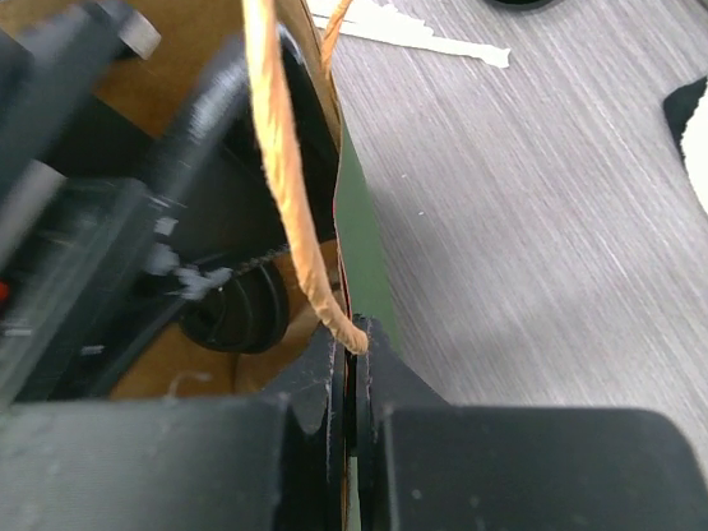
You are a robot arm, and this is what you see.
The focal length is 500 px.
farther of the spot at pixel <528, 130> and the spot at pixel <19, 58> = The spot at pixel <528, 130>
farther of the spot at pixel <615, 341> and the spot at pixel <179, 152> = The spot at pixel <615, 341>
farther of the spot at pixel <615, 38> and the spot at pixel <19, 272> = The spot at pixel <615, 38>
